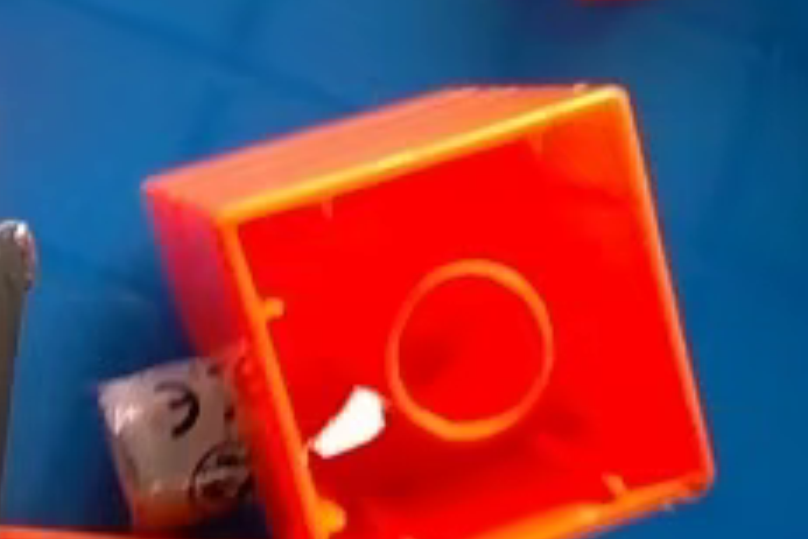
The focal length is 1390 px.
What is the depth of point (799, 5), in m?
0.163
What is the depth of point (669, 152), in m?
0.153
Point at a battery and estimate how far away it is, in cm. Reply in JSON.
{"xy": [173, 442], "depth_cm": 12.4}
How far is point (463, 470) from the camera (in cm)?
11.8
